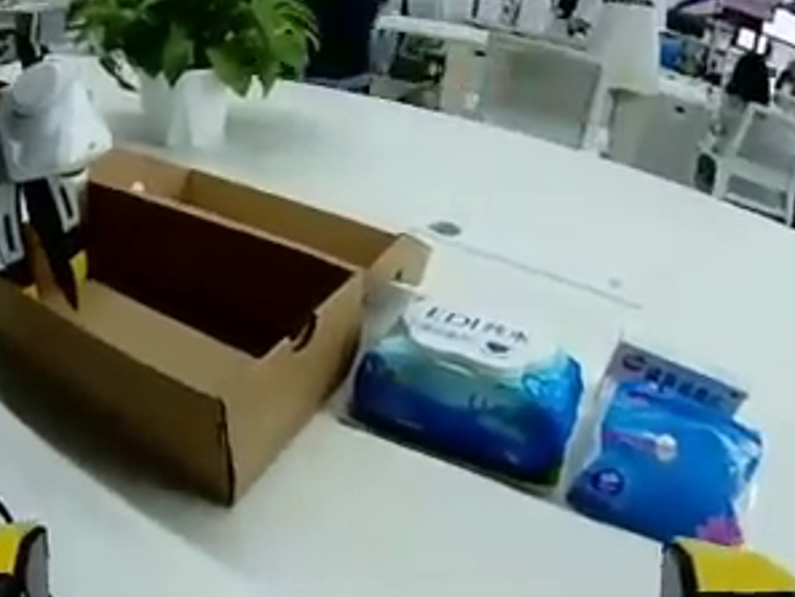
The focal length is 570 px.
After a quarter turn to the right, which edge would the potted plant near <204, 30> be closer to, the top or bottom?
top
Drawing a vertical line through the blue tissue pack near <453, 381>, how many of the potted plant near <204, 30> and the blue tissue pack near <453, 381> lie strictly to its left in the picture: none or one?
one
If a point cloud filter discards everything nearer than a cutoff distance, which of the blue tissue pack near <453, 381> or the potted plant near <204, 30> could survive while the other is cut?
the potted plant
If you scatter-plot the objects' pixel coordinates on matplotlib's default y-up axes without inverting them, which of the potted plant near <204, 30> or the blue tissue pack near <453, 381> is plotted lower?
the potted plant
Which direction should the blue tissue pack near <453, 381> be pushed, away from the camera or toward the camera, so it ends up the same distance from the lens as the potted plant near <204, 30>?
away from the camera
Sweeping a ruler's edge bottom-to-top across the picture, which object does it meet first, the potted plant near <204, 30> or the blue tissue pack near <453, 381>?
the blue tissue pack
